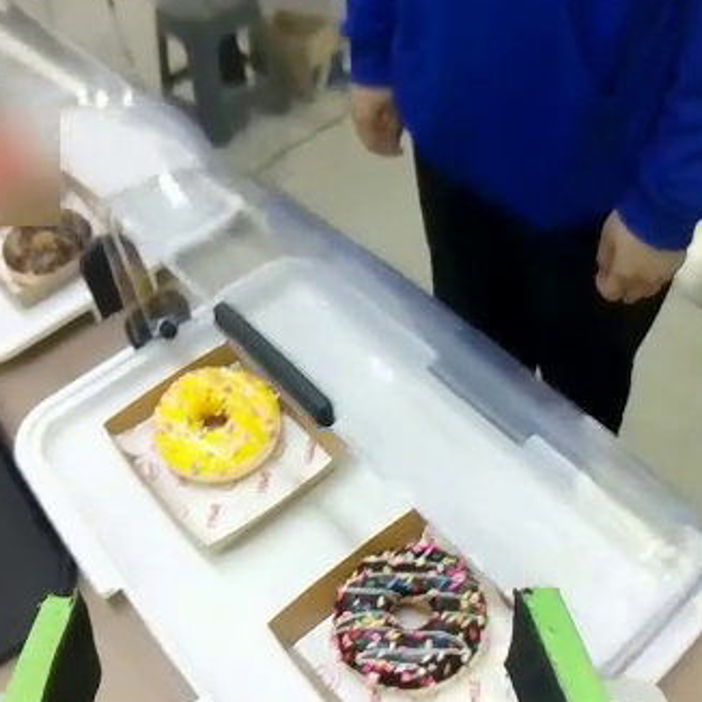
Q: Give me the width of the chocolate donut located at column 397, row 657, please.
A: Around 9.4 centimeters, I'd say.
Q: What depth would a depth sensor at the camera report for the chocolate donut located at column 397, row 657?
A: Looks like 43.5 centimeters.
